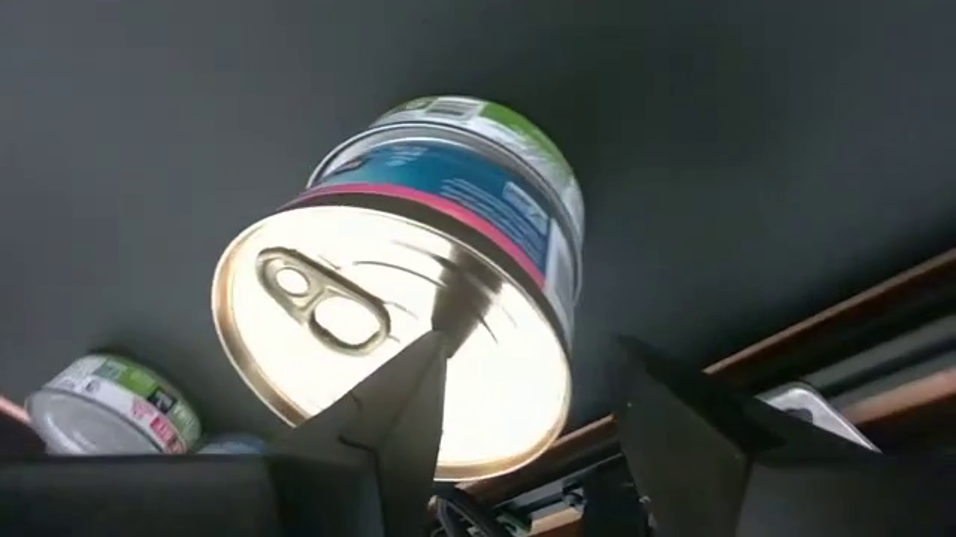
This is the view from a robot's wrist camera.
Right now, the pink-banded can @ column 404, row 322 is 2.9 centimeters from the gripper tips.
